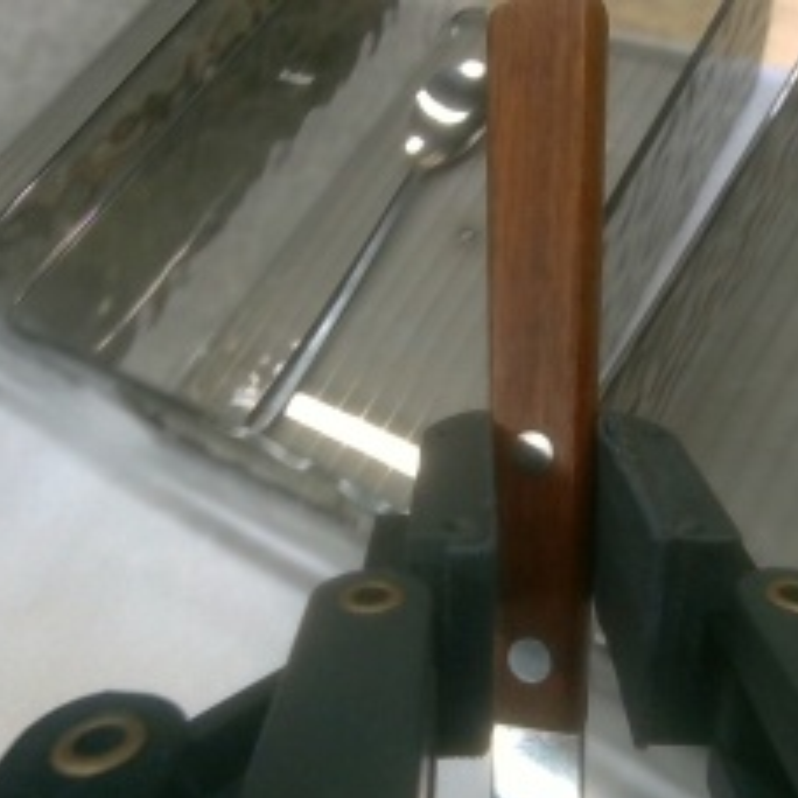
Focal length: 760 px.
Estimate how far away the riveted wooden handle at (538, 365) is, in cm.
8.7
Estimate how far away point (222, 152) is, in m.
0.319
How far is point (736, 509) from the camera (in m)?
0.238
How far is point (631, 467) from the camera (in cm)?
8.4
